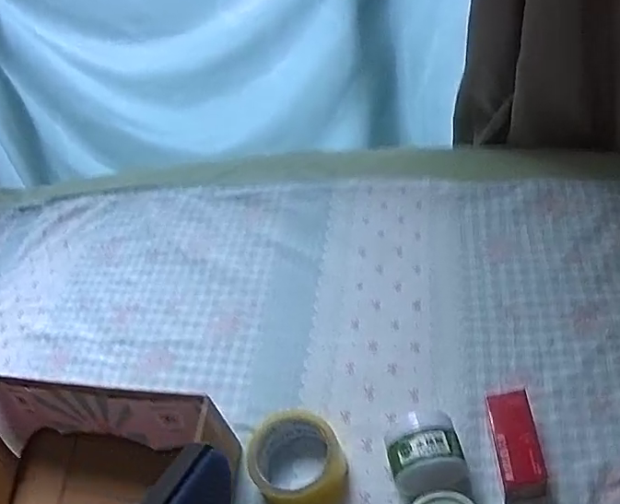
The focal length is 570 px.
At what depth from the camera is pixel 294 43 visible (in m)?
1.053

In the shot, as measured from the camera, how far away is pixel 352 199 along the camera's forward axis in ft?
2.736

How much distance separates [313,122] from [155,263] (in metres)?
0.494

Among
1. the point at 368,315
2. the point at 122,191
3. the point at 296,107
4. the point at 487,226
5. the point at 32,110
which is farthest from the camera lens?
the point at 32,110

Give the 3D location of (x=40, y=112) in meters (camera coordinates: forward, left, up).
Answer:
(1.280, 0.698, 0.345)

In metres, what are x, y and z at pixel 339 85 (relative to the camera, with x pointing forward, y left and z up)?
(1.097, -0.047, 0.330)

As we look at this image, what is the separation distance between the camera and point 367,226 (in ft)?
2.579

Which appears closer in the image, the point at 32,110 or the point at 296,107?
the point at 296,107

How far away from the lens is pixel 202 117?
3.941ft

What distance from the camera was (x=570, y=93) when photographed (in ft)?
2.584

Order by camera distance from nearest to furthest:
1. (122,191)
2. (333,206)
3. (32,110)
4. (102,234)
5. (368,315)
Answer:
(368,315)
(333,206)
(102,234)
(122,191)
(32,110)

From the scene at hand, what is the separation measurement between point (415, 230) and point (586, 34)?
38.8cm

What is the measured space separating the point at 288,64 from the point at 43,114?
65.9cm

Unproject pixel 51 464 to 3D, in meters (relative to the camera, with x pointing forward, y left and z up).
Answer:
(0.612, 0.335, -0.244)

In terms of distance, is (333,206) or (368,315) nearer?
(368,315)

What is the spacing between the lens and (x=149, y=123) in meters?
1.238

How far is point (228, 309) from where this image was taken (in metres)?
0.736

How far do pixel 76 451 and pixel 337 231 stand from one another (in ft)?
1.502

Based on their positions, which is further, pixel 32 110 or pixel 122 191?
pixel 32 110

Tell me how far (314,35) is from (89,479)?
2.761 ft

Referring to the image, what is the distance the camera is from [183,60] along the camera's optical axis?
3.674ft

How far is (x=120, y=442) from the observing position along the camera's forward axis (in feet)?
2.032

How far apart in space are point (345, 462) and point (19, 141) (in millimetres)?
1270
